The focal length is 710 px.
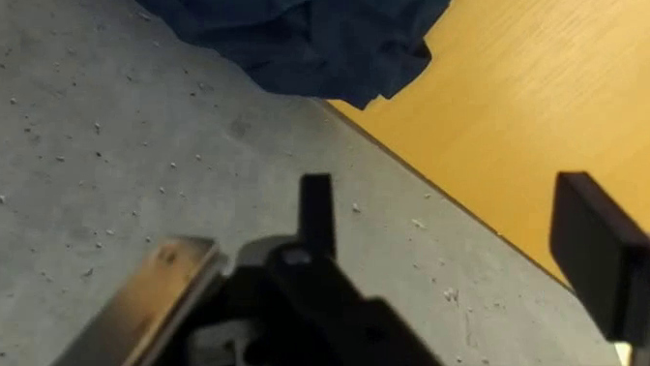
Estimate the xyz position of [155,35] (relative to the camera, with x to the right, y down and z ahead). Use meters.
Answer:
(-0.118, -0.103, 0.489)

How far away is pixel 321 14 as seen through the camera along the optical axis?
49.5 centimetres

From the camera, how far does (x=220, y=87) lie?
1.659 feet

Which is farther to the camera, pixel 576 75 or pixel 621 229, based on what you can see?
pixel 576 75

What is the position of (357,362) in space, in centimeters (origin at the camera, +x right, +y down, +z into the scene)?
(0.4, 2.2, 9.0)

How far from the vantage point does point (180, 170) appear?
1.379 feet

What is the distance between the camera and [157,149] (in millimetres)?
418

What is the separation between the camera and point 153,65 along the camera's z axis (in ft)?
1.532

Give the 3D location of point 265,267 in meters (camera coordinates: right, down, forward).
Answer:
(-0.010, 0.015, 0.125)

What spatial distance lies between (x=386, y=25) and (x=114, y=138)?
0.708 ft

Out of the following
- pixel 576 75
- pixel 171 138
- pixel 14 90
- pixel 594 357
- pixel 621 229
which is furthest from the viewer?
pixel 594 357

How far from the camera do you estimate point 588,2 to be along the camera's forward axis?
21.14 inches

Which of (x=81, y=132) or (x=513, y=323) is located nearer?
(x=81, y=132)

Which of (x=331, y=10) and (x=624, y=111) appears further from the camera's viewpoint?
(x=624, y=111)

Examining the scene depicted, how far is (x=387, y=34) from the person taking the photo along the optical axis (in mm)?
510

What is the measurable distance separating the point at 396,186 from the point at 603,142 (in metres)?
0.183

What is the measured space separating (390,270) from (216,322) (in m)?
0.416

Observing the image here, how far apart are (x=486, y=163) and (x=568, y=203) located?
48.4 centimetres

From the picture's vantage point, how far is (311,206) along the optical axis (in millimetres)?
149

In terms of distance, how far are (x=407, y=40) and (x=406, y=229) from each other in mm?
154

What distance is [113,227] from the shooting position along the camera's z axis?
0.356 metres

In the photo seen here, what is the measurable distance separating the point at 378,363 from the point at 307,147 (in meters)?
0.458

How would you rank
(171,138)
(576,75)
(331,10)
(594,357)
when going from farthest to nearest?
(594,357) → (576,75) → (331,10) → (171,138)
